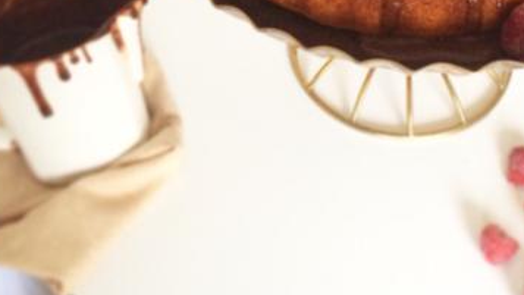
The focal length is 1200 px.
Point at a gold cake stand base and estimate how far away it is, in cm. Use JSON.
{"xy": [408, 115], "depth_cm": 66.8}
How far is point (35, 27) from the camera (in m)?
0.62
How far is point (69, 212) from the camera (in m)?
0.61
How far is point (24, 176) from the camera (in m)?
0.64
